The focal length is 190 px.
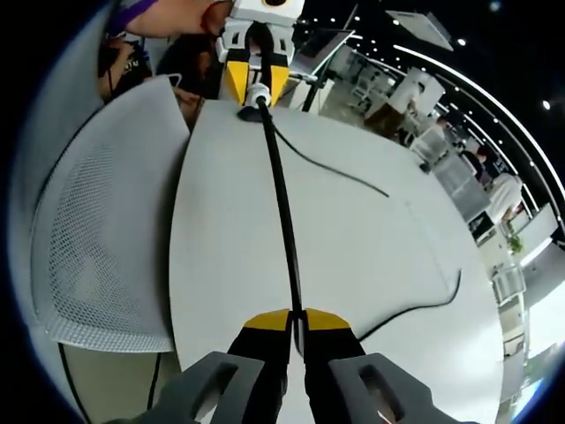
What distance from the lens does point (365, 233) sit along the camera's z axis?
34.7 cm

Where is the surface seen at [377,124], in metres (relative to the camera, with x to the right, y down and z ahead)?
(1.786, -1.979, 3.205)

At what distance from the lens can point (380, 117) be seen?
10.103 ft

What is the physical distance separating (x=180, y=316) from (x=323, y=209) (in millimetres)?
290

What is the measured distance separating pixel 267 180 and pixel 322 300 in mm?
228

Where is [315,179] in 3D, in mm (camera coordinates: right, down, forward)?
(53, -86, 391)

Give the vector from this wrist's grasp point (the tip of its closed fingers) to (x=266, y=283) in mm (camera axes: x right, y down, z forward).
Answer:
(-36, 21, 106)

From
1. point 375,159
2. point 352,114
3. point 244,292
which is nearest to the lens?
point 244,292

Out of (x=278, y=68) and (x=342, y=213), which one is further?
(x=342, y=213)

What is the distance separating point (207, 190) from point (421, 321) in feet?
1.54

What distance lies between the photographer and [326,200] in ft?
1.20

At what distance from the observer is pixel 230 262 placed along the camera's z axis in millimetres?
231

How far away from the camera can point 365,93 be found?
3.64 m

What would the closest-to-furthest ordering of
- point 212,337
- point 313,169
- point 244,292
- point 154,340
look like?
1. point 154,340
2. point 212,337
3. point 244,292
4. point 313,169

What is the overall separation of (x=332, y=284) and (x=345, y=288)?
2.4 cm

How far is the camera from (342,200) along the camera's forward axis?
0.38 m

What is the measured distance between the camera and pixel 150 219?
8.47 inches

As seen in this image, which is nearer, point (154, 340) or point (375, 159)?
point (154, 340)

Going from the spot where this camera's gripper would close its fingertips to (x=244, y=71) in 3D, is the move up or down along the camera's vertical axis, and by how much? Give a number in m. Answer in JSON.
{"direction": "up", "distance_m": 0.201}

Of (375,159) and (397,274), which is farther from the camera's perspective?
(375,159)

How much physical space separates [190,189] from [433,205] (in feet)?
2.61

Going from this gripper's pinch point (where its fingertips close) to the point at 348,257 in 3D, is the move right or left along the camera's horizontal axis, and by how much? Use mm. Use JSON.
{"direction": "right", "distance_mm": 92}

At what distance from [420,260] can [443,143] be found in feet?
9.67

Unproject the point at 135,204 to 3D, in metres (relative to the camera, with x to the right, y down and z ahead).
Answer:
(-0.209, -0.021, 0.188)

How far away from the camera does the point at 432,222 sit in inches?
19.48

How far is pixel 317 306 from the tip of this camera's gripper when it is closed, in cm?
12.5

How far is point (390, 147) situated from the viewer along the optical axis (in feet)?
2.52
